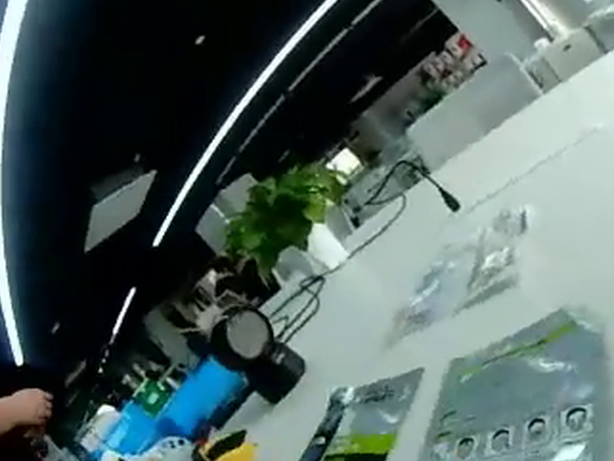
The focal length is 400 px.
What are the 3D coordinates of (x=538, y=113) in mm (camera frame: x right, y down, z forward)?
(335, -188, 522)

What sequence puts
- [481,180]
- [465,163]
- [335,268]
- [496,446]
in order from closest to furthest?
[496,446]
[481,180]
[465,163]
[335,268]

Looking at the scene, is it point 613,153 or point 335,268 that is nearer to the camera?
point 613,153

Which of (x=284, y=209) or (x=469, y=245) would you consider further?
(x=284, y=209)

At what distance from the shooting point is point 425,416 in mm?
175

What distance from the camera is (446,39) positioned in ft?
15.84

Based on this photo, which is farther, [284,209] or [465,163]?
[284,209]

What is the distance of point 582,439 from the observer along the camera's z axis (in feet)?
0.30

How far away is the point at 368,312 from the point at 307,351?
0.11 meters

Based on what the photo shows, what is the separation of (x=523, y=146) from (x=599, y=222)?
30.1 cm

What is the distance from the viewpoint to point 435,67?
492.2 cm

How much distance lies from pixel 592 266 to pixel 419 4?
5.55 metres

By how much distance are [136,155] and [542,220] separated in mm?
4234

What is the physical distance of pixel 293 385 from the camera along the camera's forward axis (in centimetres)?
39.0

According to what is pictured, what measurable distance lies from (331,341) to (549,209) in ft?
0.83

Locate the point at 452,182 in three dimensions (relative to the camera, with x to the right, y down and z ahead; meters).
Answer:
(0.215, -0.075, 0.579)

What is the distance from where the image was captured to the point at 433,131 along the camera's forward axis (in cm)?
118.1

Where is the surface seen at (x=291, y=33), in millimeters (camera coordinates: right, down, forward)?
(-273, -2109, 4023)

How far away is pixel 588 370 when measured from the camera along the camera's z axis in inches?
4.39

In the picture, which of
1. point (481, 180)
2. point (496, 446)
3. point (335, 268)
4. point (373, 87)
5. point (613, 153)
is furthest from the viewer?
point (373, 87)

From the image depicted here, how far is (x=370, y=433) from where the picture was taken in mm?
202

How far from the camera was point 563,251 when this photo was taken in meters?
0.19

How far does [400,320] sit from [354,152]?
5368mm
